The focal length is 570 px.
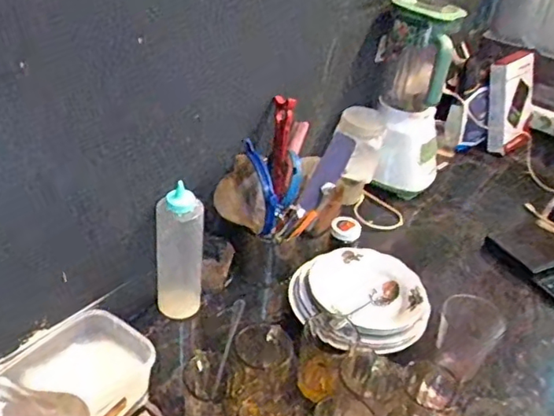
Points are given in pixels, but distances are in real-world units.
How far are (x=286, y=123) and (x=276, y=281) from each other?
11.11 inches

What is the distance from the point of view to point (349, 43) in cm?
107.6

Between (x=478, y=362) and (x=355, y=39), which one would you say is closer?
(x=478, y=362)

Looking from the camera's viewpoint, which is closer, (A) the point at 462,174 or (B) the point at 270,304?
(B) the point at 270,304

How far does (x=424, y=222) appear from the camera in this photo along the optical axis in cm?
125.1

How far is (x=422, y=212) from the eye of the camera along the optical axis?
1.261m

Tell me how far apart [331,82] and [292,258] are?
0.379 m

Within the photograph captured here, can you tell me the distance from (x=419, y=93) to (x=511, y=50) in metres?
0.348

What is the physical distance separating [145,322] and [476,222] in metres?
0.818

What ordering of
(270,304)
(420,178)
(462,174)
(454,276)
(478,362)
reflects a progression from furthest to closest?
(462,174)
(420,178)
(454,276)
(270,304)
(478,362)

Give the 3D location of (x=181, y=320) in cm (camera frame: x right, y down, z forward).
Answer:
(-15.6, 18.4, 92.4)

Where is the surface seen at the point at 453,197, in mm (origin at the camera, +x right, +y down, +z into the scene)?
(421, -25, 1358)

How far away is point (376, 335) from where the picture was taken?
87.2 cm

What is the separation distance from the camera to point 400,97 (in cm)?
118.1

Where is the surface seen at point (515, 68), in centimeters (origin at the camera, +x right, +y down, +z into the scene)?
(55.5, -32.6, 132.4)

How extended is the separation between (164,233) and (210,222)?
0.124 meters

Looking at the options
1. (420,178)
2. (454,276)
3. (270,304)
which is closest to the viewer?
(270,304)

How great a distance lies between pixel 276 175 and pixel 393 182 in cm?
40.1

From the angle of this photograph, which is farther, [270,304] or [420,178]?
[420,178]

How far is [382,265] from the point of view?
95.1 centimetres

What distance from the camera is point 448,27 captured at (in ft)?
3.416

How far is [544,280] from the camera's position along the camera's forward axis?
3.574ft

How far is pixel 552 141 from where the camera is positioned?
58.81 inches
